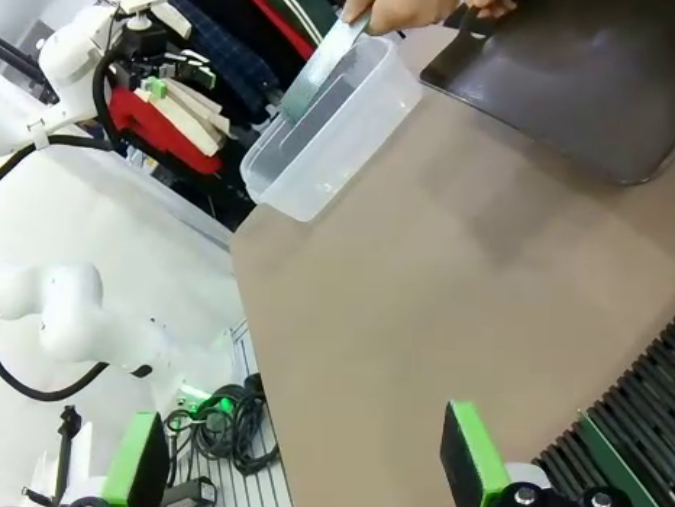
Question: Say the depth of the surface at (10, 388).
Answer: About 2078 millimetres

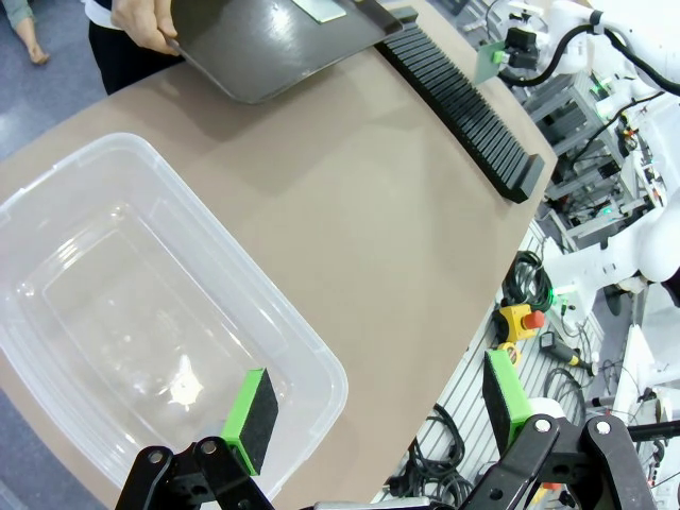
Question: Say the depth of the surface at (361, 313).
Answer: About 487 millimetres

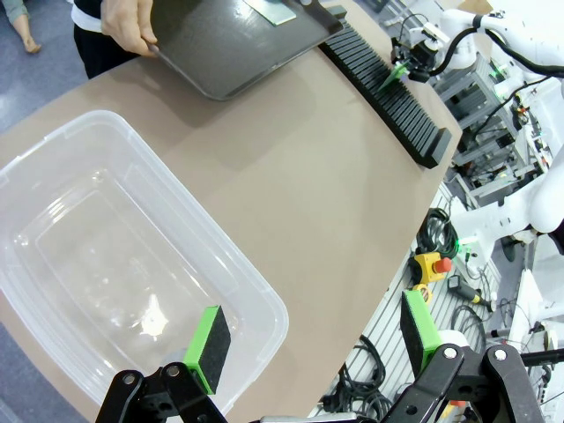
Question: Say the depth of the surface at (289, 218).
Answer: About 502 millimetres

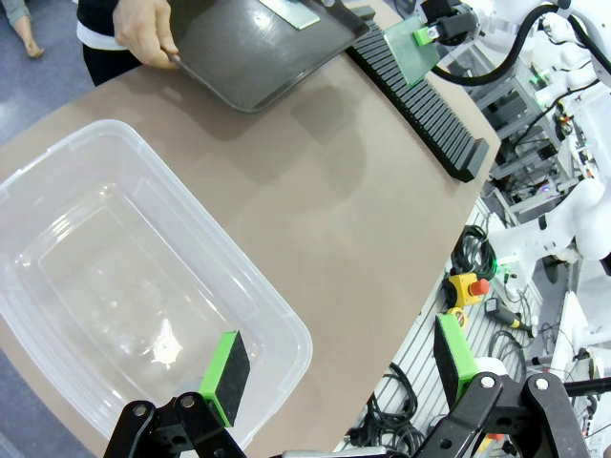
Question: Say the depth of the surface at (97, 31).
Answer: About 394 millimetres

